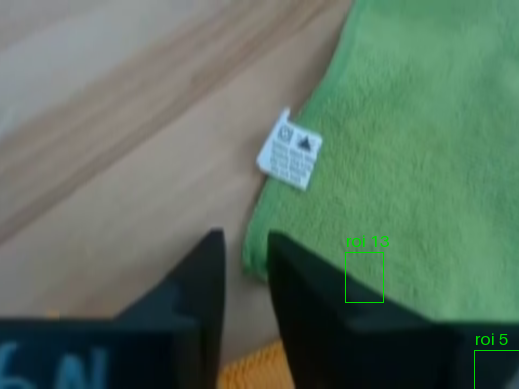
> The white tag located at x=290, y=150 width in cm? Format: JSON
{"estimate_cm": 2.0}
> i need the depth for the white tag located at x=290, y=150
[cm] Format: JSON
{"estimate_cm": 12.5}
